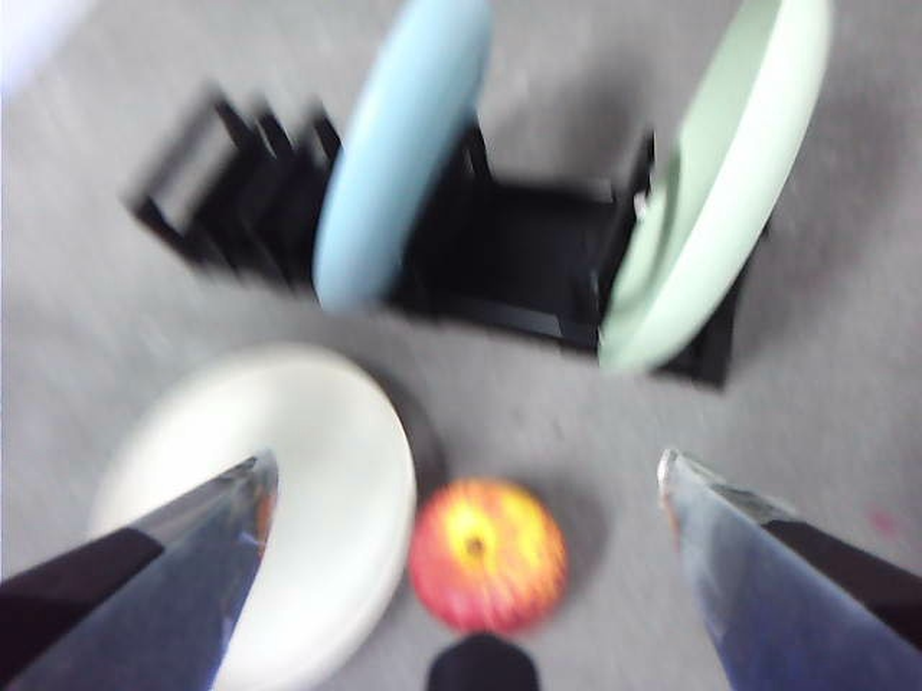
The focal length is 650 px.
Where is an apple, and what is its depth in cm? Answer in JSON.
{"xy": [484, 556], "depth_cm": 28.4}
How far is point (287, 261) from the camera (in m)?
0.447
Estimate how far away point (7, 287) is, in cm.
56.5
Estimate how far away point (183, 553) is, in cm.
9.4
